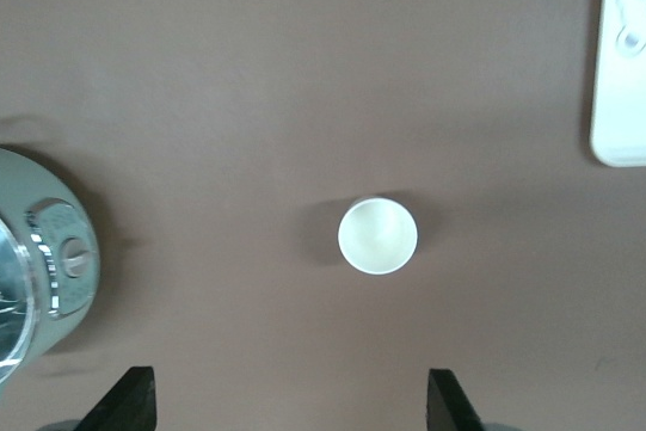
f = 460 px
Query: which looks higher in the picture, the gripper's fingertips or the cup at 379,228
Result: The cup at 379,228.
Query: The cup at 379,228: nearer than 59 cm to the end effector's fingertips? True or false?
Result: True.
